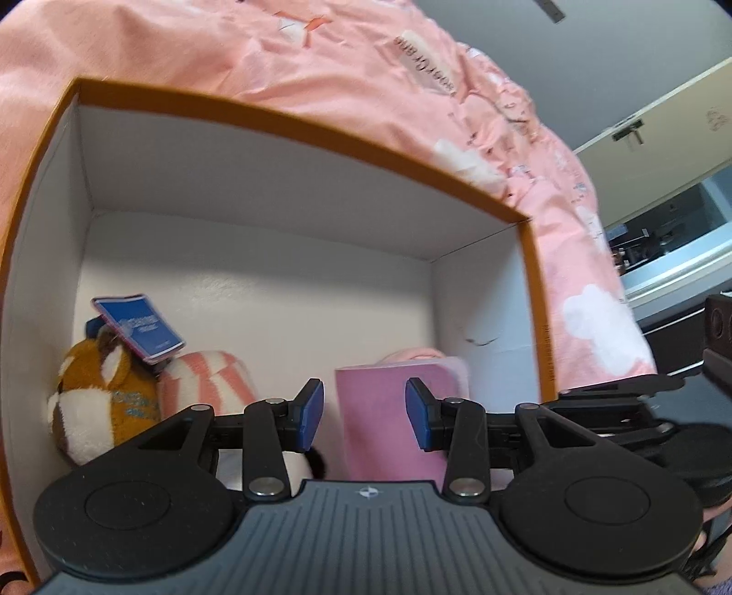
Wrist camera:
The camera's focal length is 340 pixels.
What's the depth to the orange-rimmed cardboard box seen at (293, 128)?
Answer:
About 5.4in
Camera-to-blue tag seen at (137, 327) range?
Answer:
About 5.0in
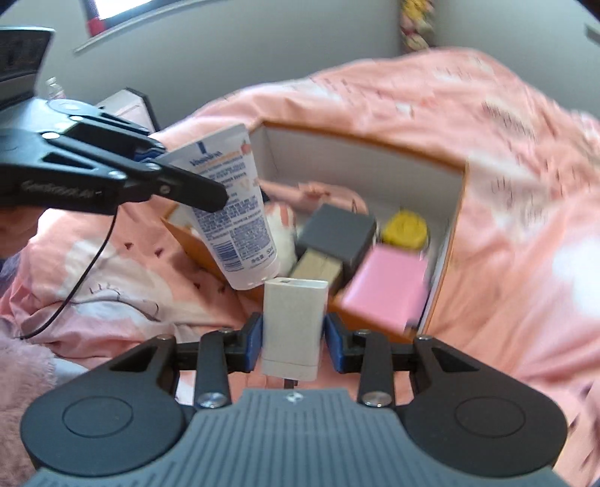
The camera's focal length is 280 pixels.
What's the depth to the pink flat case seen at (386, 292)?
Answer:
About 10.5in
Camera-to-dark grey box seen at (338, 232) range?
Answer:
About 12.7in
